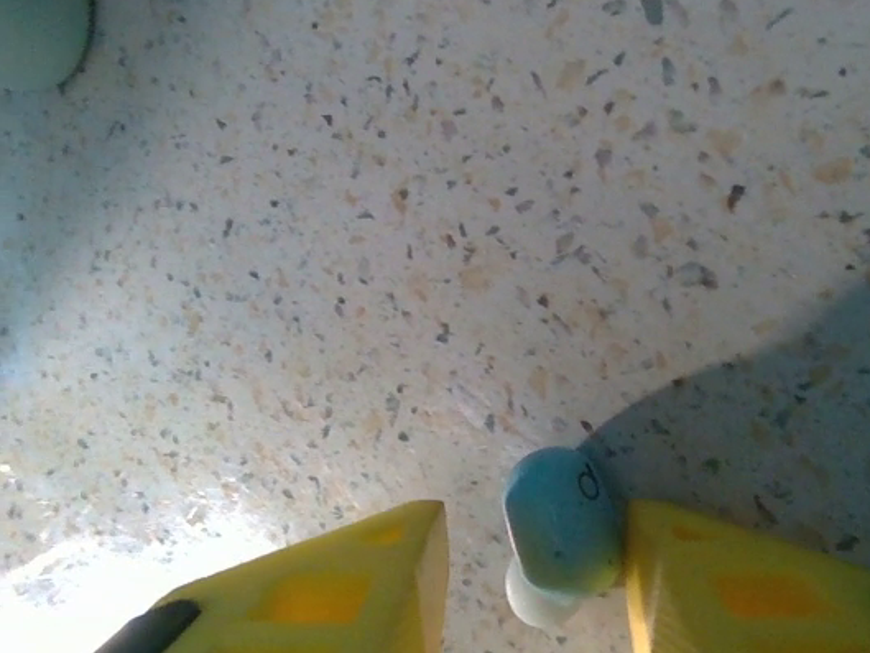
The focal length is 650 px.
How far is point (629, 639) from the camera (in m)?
0.099
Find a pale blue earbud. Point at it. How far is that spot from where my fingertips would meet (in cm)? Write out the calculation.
Where the fingertips would meet: at (534, 533), depth ≈ 9.3 cm
Pale blue earbud: at (559, 525), depth ≈ 9.0 cm
Forward = object depth − fingertip depth = 9.0 − 9.3 = -0.3 cm
Right of the fingertips ≈ 0.3 cm
Down from the fingertips ≈ -0.2 cm
Straight-line distance = √(forward² + right² + down²) = √((-0.3)² + 0.3² + (-0.2)²) = 0.5 cm
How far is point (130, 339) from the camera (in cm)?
15.6
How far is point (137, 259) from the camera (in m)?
0.153
